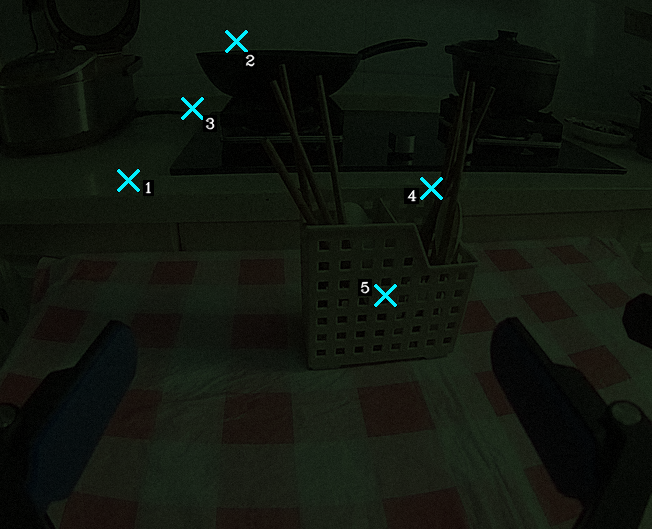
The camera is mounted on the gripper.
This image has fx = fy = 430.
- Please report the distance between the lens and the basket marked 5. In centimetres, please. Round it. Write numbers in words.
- Thirty-six centimetres.
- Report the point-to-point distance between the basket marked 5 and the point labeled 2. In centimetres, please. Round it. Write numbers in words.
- Eighty-five centimetres.
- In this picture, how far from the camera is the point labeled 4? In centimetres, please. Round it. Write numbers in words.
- Forty centimetres.
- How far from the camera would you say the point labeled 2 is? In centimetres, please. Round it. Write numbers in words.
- Ninety-three centimetres.
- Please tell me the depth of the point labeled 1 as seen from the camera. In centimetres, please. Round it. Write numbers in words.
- Fifty-four centimetres.
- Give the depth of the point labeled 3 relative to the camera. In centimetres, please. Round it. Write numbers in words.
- Ninety-nine centimetres.
